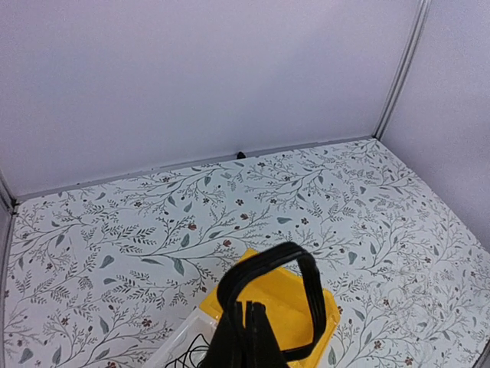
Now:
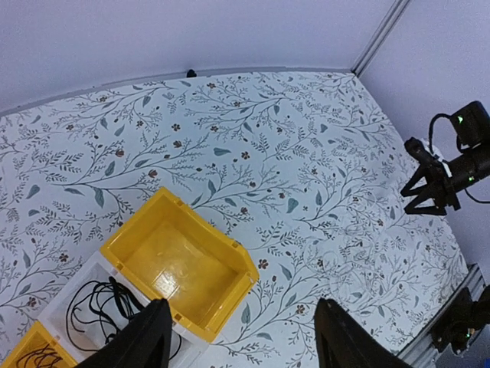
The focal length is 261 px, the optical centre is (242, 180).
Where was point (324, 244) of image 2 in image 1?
[385, 286]
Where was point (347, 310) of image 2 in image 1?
[418, 339]
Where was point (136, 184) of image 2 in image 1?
[213, 253]
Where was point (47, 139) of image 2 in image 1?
[115, 214]
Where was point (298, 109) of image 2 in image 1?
[339, 176]
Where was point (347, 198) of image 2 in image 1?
[396, 244]
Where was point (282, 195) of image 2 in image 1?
[342, 251]
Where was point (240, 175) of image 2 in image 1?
[304, 238]
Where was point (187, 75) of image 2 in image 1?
[238, 157]
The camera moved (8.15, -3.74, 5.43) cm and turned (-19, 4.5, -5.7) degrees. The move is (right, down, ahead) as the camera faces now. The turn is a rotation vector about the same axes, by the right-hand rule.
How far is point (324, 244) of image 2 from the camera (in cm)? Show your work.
Same point in image 1: (385, 286)
Lens distortion: too large to triangulate
Depth ≈ 43.7 cm
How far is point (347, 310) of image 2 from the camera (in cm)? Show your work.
Same point in image 1: (418, 339)
Lens distortion: too large to triangulate
Depth ≈ 38.6 cm
